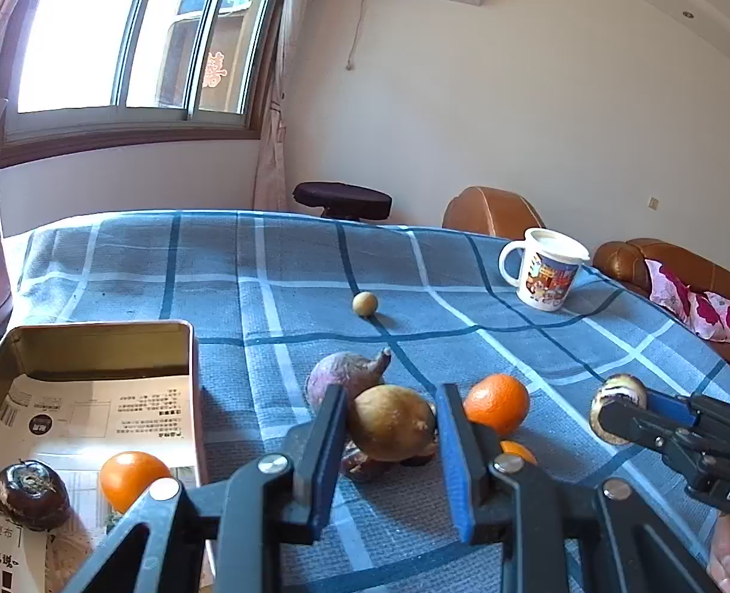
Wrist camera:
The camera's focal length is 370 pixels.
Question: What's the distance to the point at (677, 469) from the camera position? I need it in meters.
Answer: ~0.107 meters

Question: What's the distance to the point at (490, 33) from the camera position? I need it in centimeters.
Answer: ~193.8 centimeters

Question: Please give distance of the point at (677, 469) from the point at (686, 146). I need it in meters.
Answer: ~3.304 meters

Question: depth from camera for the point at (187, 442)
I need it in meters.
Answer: ~0.186 meters

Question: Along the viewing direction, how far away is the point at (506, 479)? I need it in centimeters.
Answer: ~7.0 centimeters

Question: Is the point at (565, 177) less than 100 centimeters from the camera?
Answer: No

